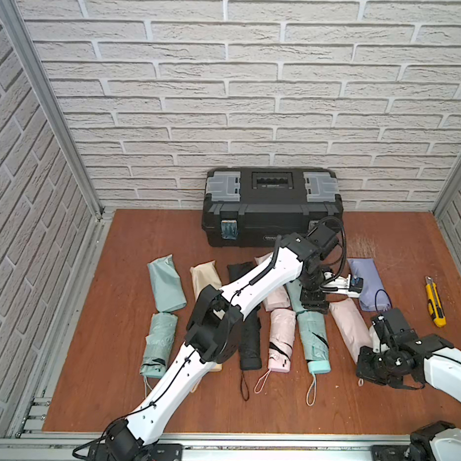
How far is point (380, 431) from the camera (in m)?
0.804
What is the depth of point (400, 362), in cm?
63.7
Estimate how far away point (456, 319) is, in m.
0.981
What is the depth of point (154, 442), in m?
0.681
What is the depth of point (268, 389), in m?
0.858
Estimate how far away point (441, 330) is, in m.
0.959
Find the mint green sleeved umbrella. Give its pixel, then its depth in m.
(313, 339), 0.903 m
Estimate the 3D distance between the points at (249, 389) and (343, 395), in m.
0.224
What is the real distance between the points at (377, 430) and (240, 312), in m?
0.467
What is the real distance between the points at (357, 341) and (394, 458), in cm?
25.6
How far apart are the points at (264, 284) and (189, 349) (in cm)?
18.4
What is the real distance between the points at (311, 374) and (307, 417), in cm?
9.8
